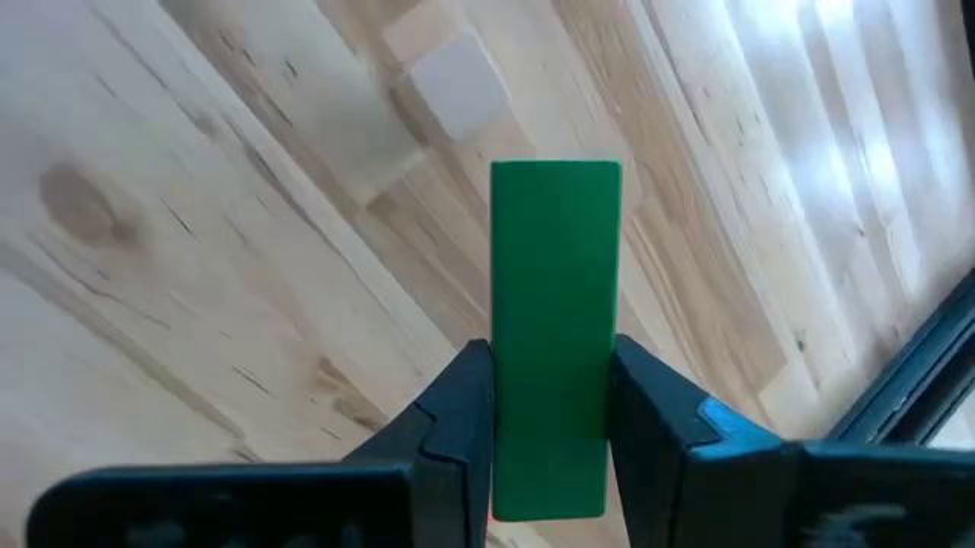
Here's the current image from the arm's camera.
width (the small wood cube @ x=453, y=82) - 36 millimeters
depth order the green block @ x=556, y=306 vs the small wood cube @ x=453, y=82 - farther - The small wood cube
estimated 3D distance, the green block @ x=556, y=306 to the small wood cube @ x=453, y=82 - 153 millimeters
